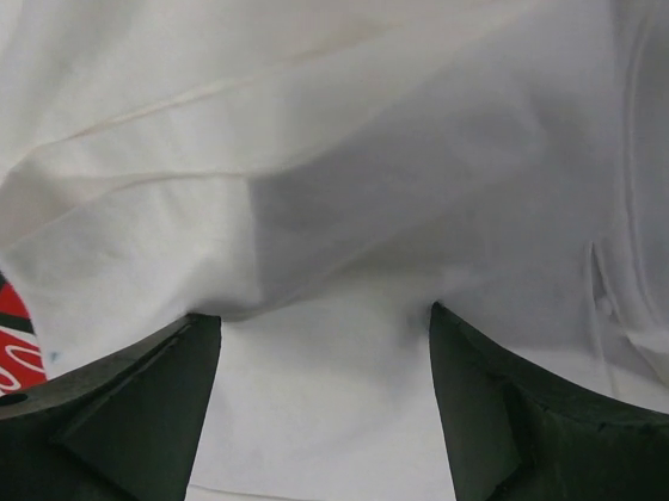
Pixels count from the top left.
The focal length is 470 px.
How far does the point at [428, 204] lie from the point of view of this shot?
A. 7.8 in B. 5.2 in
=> B
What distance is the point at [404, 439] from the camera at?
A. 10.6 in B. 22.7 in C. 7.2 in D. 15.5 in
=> C
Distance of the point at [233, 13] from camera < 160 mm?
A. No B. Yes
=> B
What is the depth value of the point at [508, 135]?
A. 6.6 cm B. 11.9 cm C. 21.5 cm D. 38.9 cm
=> B
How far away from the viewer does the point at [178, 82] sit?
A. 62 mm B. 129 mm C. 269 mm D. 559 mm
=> B
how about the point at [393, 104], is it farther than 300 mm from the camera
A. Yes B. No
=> B
